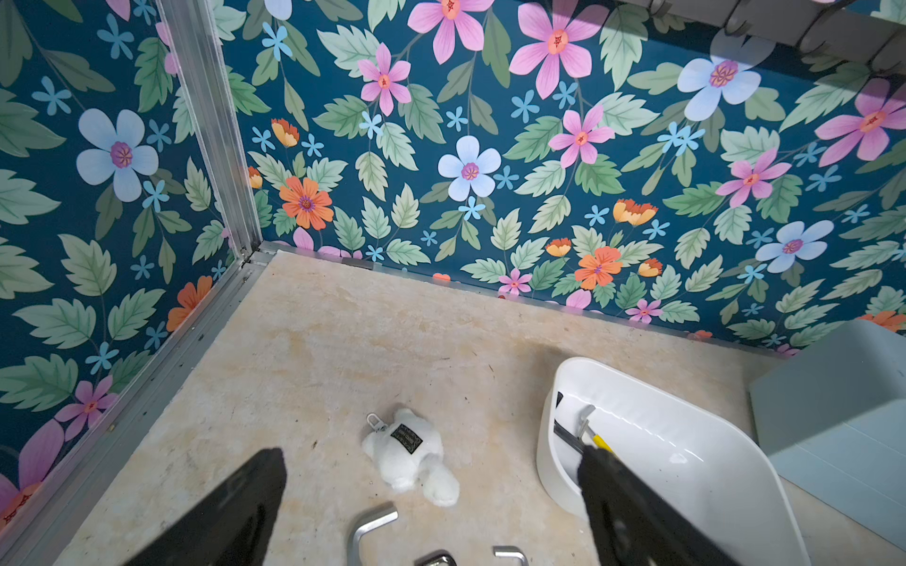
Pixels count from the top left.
Operator: Operator question: is the plush toy near column 410, row 459 to the gripper's left in this view? (Y/N)
Robot: Y.
Operator: How much approach distance remains between the fingertips and the plush toy near column 410, row 459? Answer in a sentence.
Robot: Measured along the approach axis, the fingertips are short of the plush toy near column 410, row 459 by 14.0 centimeters.
